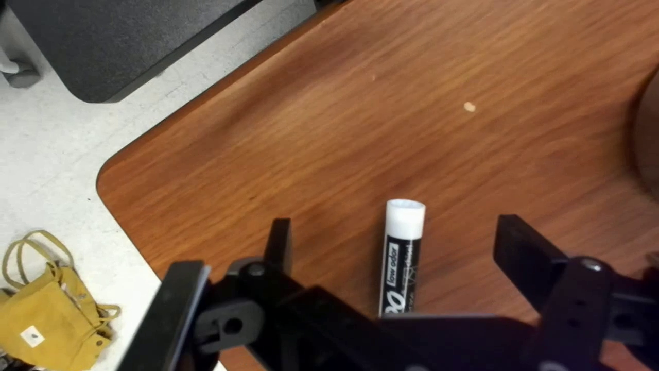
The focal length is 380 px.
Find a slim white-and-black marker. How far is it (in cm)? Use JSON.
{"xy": [405, 210], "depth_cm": 17.2}
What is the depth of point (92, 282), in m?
1.083
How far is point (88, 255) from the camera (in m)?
1.061
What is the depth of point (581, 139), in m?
0.180
